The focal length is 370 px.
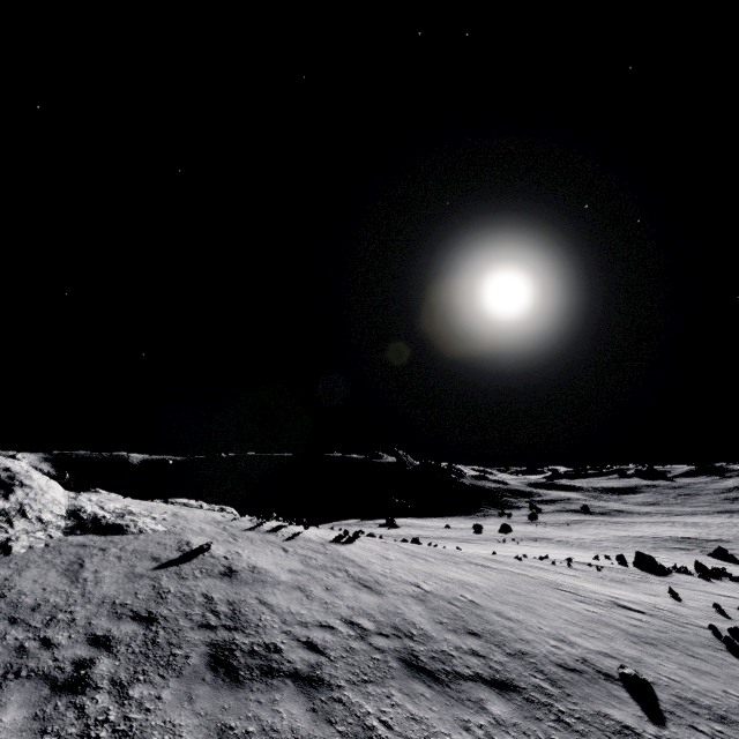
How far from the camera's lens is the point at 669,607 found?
15680 mm

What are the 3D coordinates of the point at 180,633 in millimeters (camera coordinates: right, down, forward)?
(-4062, 5676, 7949)

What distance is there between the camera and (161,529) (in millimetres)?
14195

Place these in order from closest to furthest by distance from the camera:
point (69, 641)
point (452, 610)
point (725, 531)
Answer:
point (69, 641) → point (452, 610) → point (725, 531)

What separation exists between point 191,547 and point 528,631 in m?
11.1

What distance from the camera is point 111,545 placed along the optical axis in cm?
1170

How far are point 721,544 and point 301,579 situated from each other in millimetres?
56089

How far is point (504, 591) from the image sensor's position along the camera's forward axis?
46.6 ft

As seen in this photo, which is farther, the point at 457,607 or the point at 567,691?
the point at 457,607

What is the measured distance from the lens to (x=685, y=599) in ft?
57.6

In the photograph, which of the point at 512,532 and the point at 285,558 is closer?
the point at 285,558

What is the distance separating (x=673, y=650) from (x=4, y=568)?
1889 centimetres

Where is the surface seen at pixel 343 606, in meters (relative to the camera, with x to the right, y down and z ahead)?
(-0.74, 6.72, 10.46)

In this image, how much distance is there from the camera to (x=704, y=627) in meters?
13.8

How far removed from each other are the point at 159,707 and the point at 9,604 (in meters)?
4.78

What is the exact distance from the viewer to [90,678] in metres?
6.32

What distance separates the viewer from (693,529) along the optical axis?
5534 cm

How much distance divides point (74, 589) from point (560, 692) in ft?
37.8

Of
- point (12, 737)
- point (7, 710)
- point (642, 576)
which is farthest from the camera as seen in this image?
point (642, 576)

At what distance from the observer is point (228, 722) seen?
5906 mm

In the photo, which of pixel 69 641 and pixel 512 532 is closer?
pixel 69 641

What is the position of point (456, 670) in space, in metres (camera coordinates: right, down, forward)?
(1.98, 6.82, 8.38)

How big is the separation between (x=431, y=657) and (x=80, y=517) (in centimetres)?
1266
